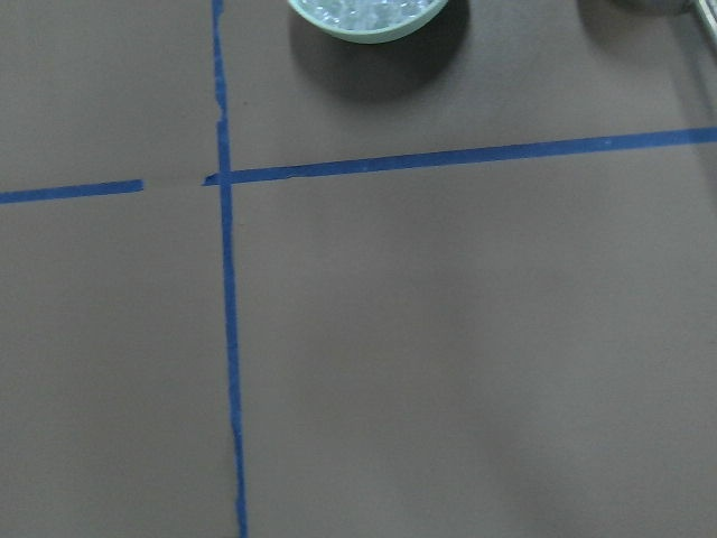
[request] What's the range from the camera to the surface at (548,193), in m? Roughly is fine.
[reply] Approximately 0.36 m.
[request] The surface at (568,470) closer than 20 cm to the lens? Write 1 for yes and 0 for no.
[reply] 0
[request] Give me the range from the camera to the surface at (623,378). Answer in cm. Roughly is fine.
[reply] Approximately 35 cm.
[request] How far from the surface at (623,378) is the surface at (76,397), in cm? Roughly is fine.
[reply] Approximately 43 cm.
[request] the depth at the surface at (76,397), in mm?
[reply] Approximately 434 mm.
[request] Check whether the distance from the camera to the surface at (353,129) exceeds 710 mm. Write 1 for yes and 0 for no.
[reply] 0
